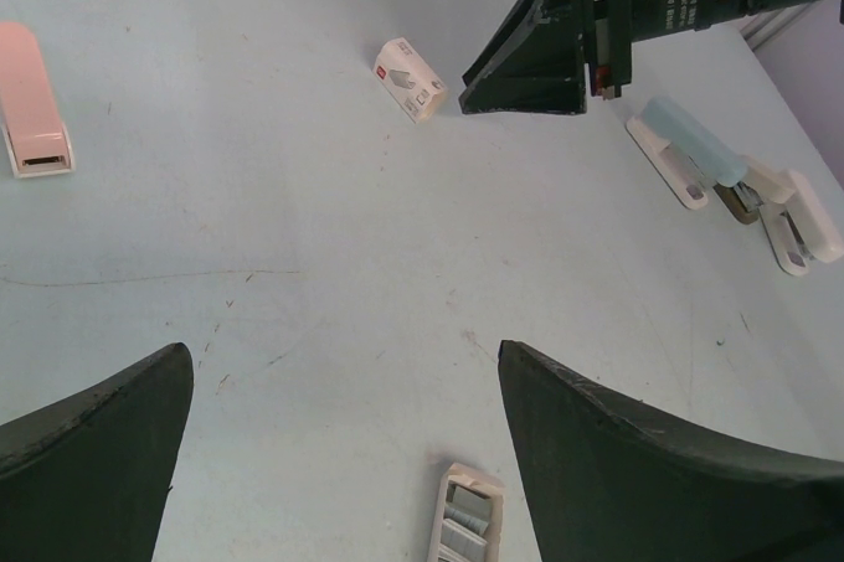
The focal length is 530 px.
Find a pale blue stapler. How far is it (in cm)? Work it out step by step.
Location: (690, 142)
Opposite edges: (646, 106), (715, 184)
Span in pixels = sqrt((715 - 646)**2 + (184 - 106)**2) = 104 px
Real span ~ 9.3 cm
Depth = focal length * real span / span in pixels = 530 * 9.3 / 104 = 47.4 cm
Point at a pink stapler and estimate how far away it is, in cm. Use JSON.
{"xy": [29, 98], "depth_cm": 24.5}
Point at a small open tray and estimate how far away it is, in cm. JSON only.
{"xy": [433, 551], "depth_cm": 25.2}
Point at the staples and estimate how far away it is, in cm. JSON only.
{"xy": [467, 537], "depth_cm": 26.1}
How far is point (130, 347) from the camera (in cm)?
24.9
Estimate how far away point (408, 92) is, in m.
0.383
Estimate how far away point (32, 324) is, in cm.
23.7
